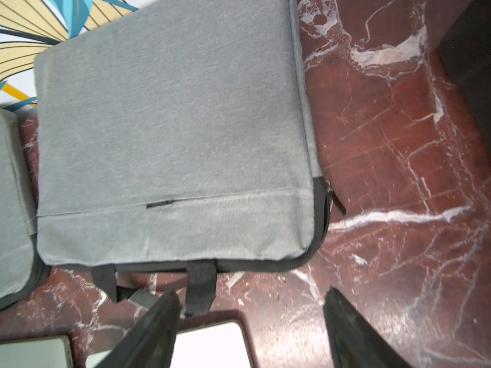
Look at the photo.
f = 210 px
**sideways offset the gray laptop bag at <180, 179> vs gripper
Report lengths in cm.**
Left 8.2 cm

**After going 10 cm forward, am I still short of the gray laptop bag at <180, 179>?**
Yes

